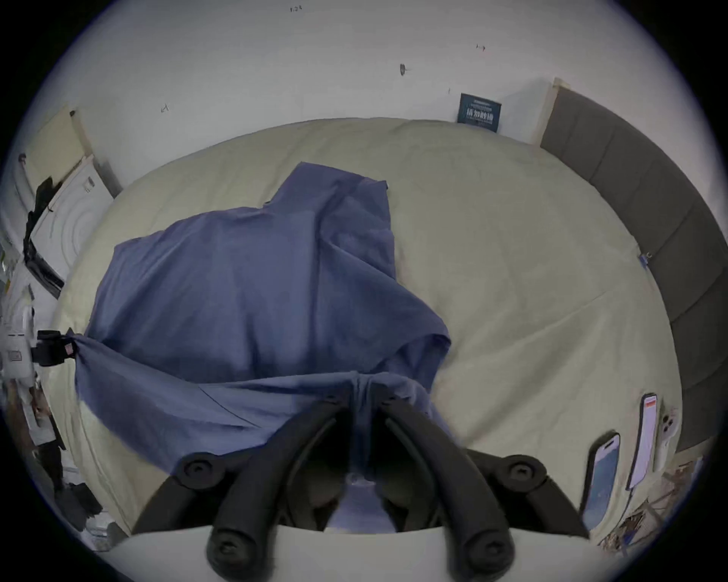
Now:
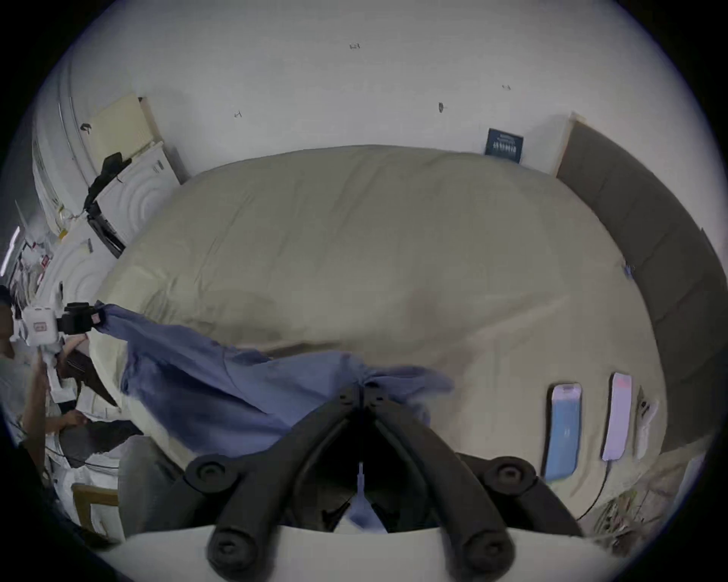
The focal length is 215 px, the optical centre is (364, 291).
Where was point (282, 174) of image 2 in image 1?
[206, 168]
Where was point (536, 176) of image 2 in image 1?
[521, 146]
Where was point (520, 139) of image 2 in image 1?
[497, 105]
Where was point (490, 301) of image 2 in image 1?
[524, 343]
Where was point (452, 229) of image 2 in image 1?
[447, 220]
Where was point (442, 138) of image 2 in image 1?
[406, 106]
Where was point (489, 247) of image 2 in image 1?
[505, 246]
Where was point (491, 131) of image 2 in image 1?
[464, 96]
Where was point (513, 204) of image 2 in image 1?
[513, 180]
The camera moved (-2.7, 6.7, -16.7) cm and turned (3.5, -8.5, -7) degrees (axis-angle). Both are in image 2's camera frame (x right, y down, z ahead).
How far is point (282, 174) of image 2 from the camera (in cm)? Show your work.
In image 1: (206, 168)
Lens distortion: too large to triangulate
Depth by eye ≈ 66.8 cm
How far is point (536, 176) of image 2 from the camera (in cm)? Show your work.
In image 1: (521, 146)
Lens distortion: too large to triangulate
Depth by eye ≈ 59.2 cm
